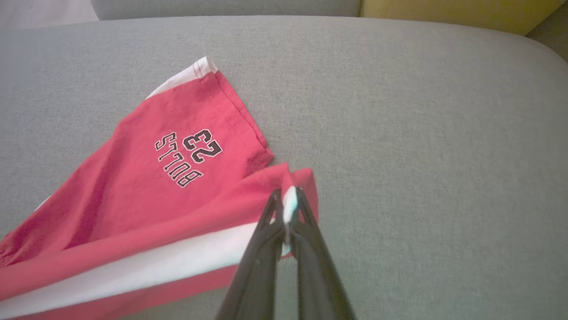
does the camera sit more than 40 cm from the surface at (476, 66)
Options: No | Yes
No
